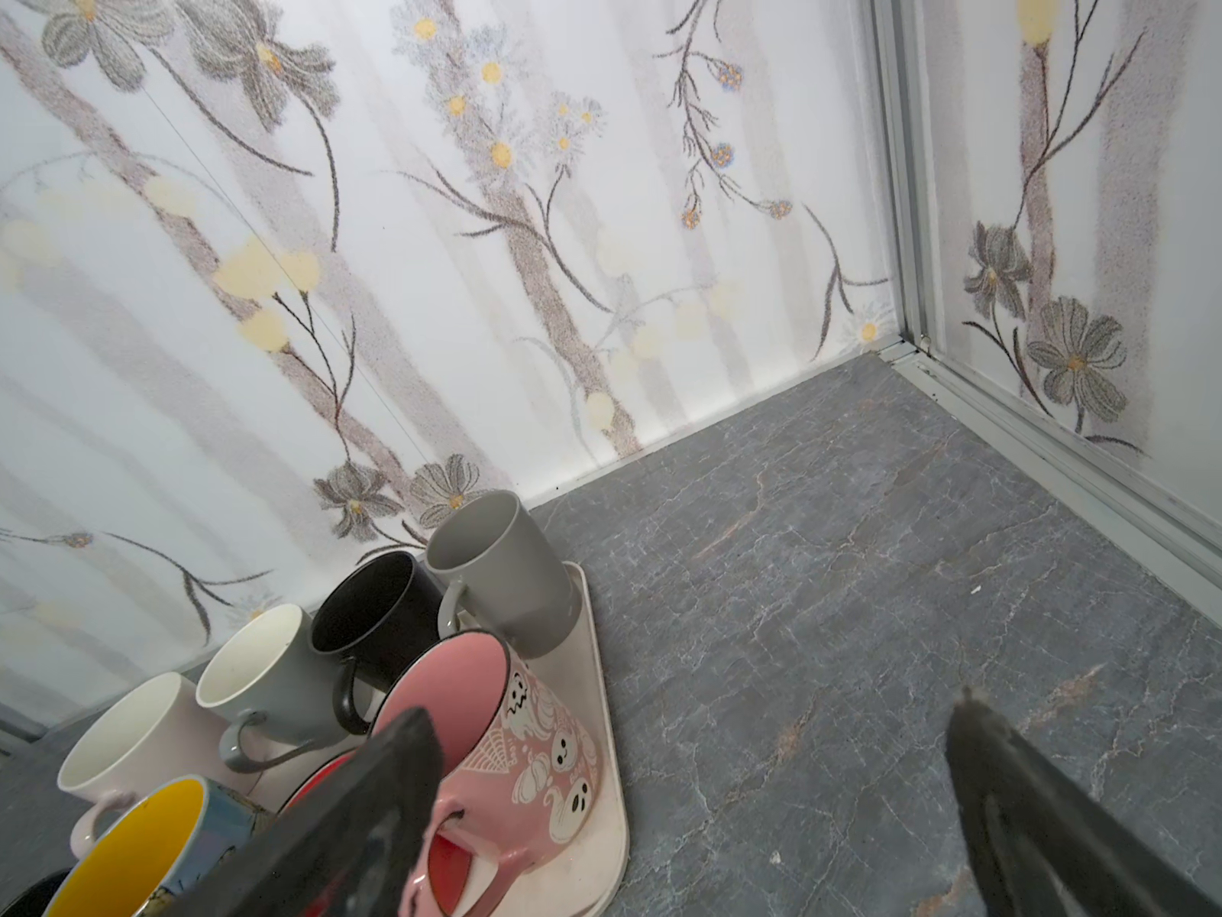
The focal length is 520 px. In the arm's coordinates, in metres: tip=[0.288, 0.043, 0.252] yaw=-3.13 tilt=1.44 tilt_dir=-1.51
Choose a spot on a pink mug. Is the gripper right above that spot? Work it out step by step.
Pink mug: pixel (510, 730)
Going straight down, the gripper lands: below the picture
Error right in the picture ≈ -0.156 m
Error up in the picture ≈ 0.098 m
Picture right, in the arm's axes = (cos(yaw), sin(yaw)) = (cos(-3.13), sin(-3.13)) = (-1.000, -0.012)
Picture up, in the arm's axes = (-sin(yaw), cos(yaw)) = (0.012, -1.000)
Move = error right × picture right + error up × picture up = -0.156 × (-1.000, -0.012) + 0.098 × (0.012, -1.000) = (0.157, -0.096) m
New position = tip + move = (0.288, 0.043) + (0.157, -0.096) = (0.445, -0.053) m
Distance to move = √(0.157² + (-0.096)²) = 0.184 m
Lined up (within 0.02 m)? 0.184 ≥ 0.02, so no
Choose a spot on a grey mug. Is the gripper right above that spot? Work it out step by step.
Grey mug: pixel (506, 571)
Going straight down, the gripper lands: below the picture
Error right in the picture ≈ -0.201 m
Error up in the picture ≈ 0.221 m
Picture right, in the arm's axes = (cos(yaw), sin(yaw)) = (cos(-3.13), sin(-3.13)) = (-1.000, -0.012)
Picture up, in the arm's axes = (-sin(yaw), cos(yaw)) = (0.012, -1.000)
Move = error right × picture right + error up × picture up = -0.201 × (-1.000, -0.012) + 0.221 × (0.012, -1.000) = (0.204, -0.219) m
New position = tip + move = (0.288, 0.043) + (0.204, -0.219) = (0.492, -0.176) m
Distance to move = √(0.204² + (-0.219)²) = 0.299 m
Lined up (within 0.02 m)? 0.299 ≥ 0.02, so no
